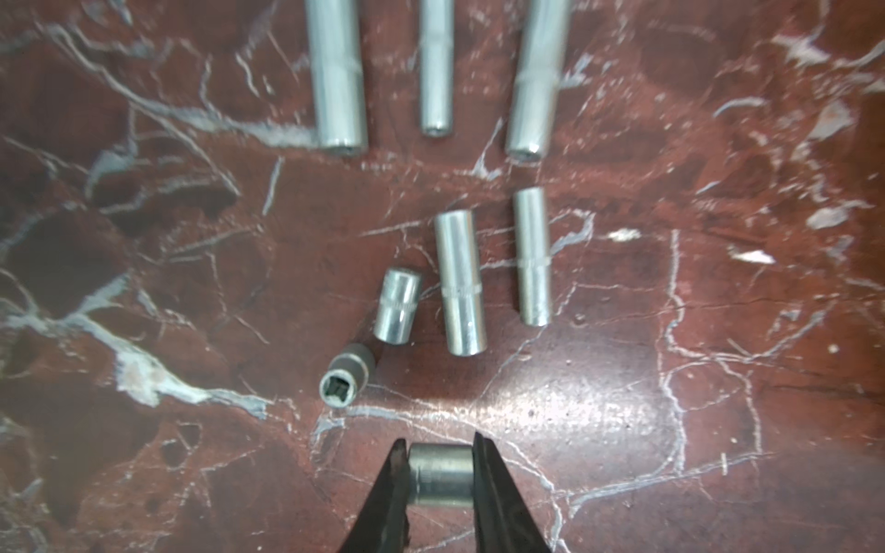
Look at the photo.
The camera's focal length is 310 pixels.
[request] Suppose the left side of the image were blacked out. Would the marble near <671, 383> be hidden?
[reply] No.
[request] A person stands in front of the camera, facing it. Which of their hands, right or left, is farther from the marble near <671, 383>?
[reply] Right.
